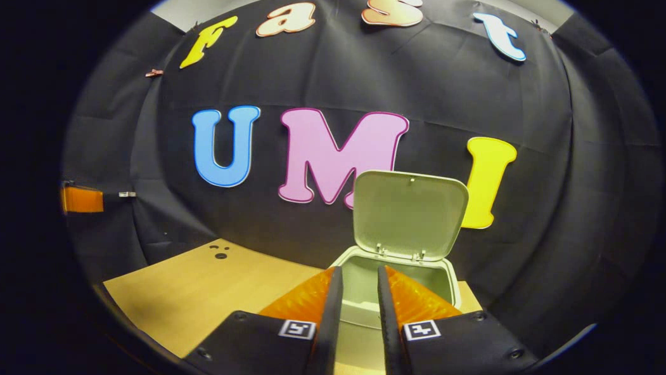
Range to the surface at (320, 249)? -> Roughly 67.0 cm.
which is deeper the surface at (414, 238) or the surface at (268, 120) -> I think the surface at (268, 120).
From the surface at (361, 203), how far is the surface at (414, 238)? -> Estimated: 12.5 cm.
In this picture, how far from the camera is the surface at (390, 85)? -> 44.6 cm, roughly.
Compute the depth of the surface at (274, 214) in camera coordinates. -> 65.5 cm from the camera.
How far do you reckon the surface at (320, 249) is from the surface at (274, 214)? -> About 20.5 cm.
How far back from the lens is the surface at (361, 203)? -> I'd estimate 37.5 cm.
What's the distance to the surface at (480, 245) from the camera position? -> 49.4 cm, roughly.
